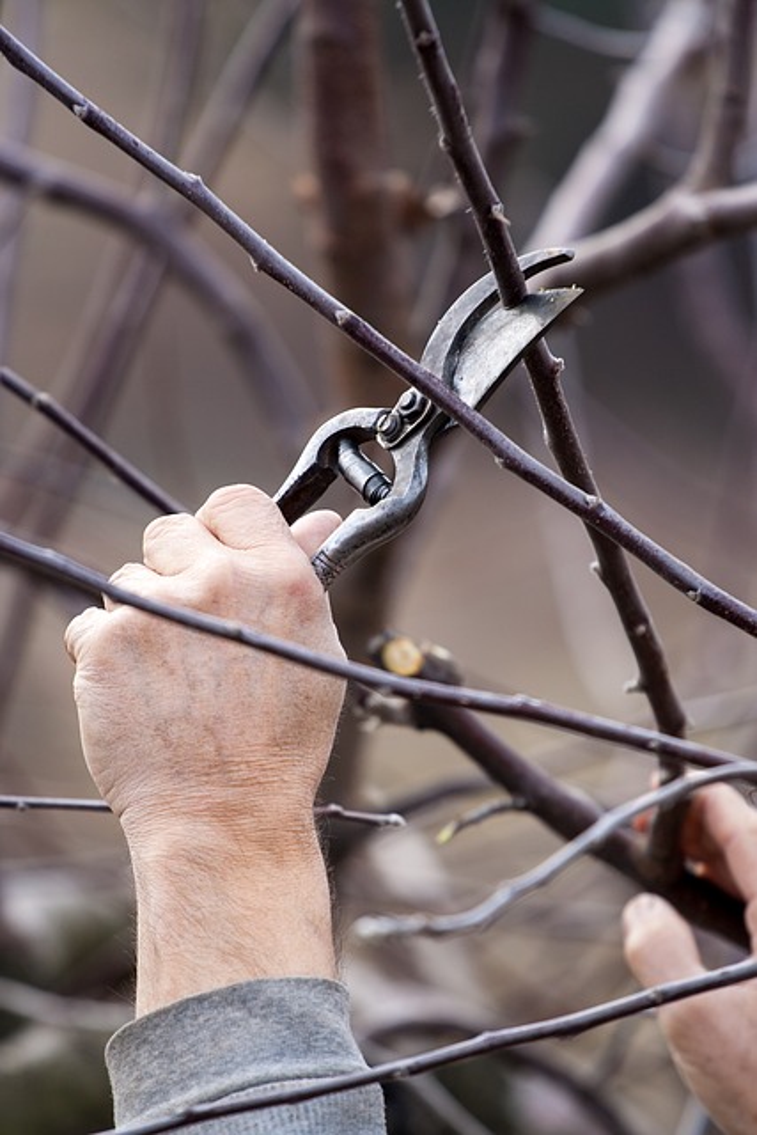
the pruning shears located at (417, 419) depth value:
77cm
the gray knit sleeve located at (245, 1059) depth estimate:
70cm
